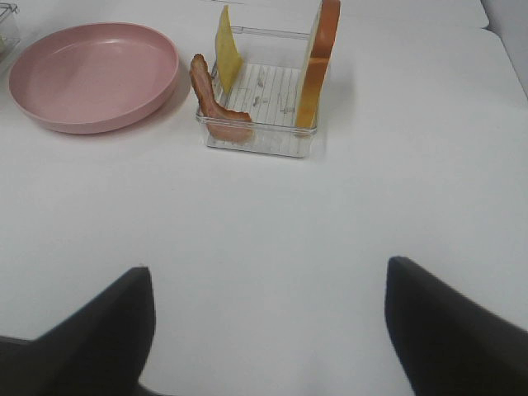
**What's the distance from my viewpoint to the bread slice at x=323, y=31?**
About 0.403 m

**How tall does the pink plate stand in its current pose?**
About 0.029 m

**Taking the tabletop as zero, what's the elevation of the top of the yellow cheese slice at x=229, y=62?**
About 0.064 m

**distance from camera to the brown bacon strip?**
About 0.438 m

